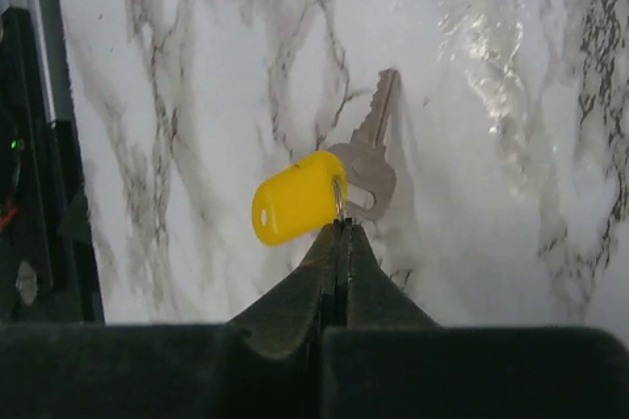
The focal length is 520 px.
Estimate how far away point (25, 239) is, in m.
0.353
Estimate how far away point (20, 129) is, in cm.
34.2
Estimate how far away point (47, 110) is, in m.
0.345
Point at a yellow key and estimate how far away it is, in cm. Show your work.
Position in the image: (293, 202)
Endpoints: (285, 171), (313, 228)
Apparent size = sqrt((313 - 285)^2 + (228 - 171)^2) = 64 px
True size ≈ 2.0 cm
Distance = focal length * true size / apparent size = 520 * 2.0 / 64 = 16.2 cm
